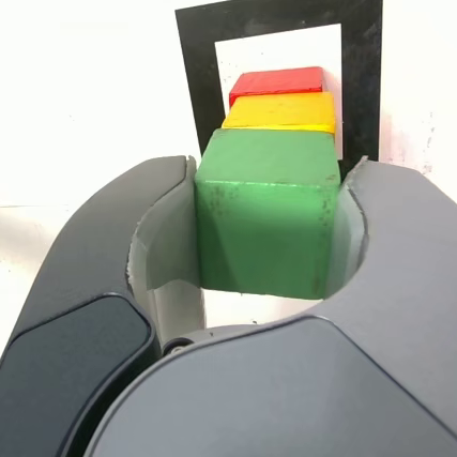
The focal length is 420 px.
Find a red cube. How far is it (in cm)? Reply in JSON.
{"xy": [276, 84], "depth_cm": 18.7}
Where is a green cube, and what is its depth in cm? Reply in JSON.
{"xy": [268, 223], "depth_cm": 10.6}
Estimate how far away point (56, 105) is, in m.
0.255
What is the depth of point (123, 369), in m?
0.063
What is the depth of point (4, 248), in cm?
33.0
